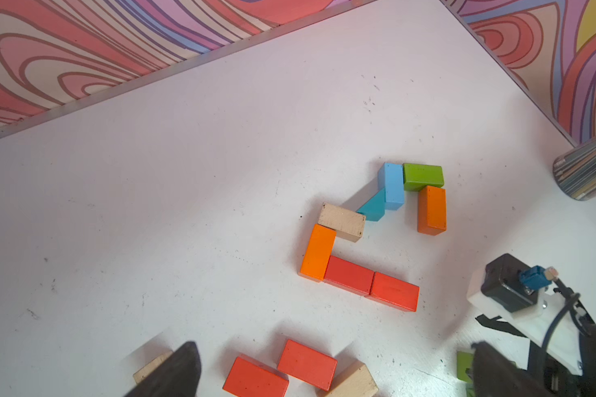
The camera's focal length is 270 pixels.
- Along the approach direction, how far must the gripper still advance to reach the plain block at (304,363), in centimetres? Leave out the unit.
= 12.3
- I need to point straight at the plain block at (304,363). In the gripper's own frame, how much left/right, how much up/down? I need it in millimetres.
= 29 left / 185 down
